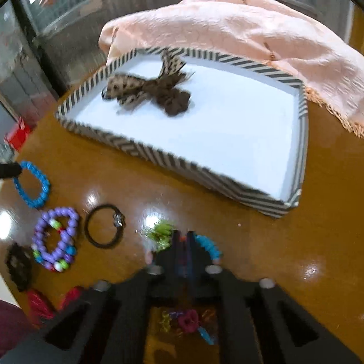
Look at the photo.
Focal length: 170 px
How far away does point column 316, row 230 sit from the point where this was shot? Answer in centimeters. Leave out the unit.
13

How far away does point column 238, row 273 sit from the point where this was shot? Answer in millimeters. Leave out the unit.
121

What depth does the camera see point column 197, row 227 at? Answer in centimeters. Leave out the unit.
14

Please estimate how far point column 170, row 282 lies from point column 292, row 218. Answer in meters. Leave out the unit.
0.13

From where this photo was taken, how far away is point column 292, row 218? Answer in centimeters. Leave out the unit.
14

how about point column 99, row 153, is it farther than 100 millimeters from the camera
yes

